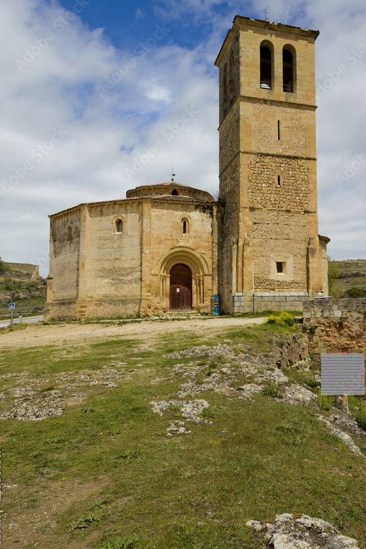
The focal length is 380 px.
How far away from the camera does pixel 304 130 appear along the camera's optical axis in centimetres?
2114

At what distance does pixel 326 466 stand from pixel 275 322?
10261mm

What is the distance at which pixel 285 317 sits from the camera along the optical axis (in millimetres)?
15392

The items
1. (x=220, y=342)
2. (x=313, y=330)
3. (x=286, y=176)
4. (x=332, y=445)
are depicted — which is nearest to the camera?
(x=332, y=445)

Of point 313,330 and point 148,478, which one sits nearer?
point 148,478

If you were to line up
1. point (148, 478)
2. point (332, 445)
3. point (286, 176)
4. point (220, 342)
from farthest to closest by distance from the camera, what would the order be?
1. point (286, 176)
2. point (220, 342)
3. point (332, 445)
4. point (148, 478)

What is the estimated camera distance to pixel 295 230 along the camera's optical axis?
2057cm

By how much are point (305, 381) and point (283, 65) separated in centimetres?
1966

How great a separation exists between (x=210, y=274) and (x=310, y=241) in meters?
6.06

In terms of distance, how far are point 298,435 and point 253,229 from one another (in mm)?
15202

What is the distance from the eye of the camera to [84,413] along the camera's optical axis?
6.97m

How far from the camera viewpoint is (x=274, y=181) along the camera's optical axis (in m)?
20.5

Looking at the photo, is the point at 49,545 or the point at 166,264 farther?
the point at 166,264

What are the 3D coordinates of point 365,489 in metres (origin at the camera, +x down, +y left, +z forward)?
(2.61, -2.21, 4.50)

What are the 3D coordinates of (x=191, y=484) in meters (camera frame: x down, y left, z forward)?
(2.47, -0.11, 4.44)

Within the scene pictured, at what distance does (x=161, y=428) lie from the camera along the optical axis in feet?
20.2

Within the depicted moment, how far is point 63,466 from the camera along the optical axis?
505cm

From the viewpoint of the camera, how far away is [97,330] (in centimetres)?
1826

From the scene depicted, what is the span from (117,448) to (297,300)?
16341 mm

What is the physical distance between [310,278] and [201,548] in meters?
18.5

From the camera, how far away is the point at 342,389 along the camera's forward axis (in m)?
9.39

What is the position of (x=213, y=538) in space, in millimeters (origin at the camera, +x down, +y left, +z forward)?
(2446, -285, 3480)

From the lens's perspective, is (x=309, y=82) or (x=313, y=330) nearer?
(x=313, y=330)
